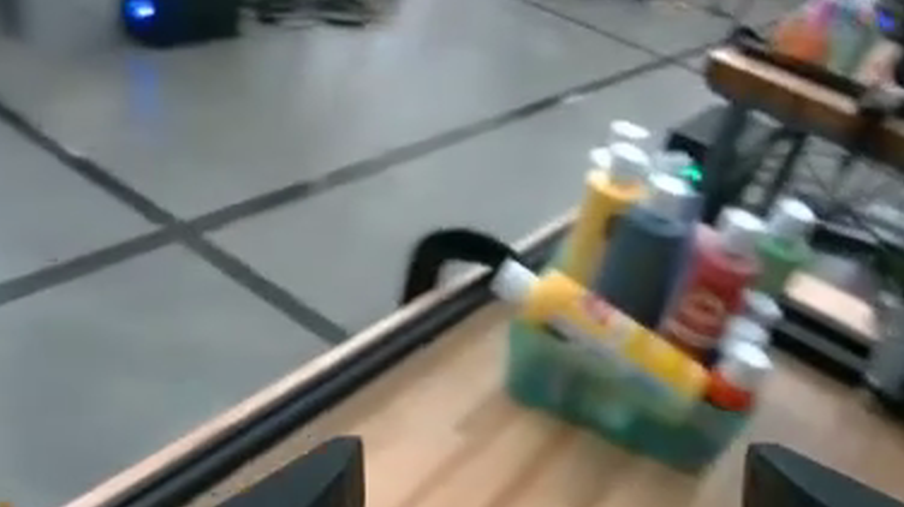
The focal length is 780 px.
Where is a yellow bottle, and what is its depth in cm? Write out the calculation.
Pixel: (558, 303)
Opposite edges: (496, 272), (708, 380)
Span in pixels = sqrt((708 - 496)^2 + (380 - 272)^2) = 238 px
True span ≈ 16.8 cm
Depth = focal length * true span / span in pixels = 780 * 16.8 / 238 = 55.1 cm
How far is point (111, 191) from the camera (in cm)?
231.0
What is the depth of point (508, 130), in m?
3.40
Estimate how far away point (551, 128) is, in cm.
354.7
